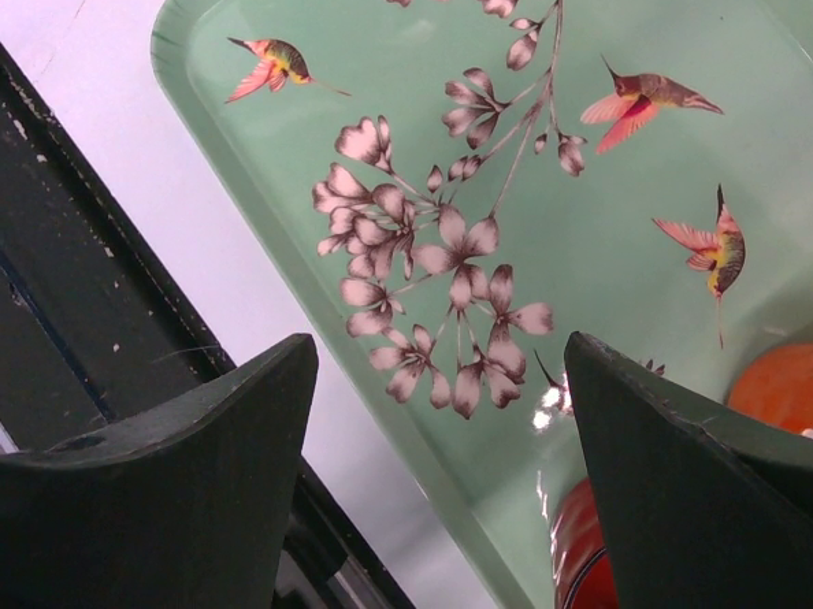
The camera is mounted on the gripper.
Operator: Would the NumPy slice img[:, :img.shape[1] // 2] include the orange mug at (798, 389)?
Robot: no
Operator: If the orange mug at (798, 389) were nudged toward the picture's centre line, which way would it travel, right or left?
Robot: left
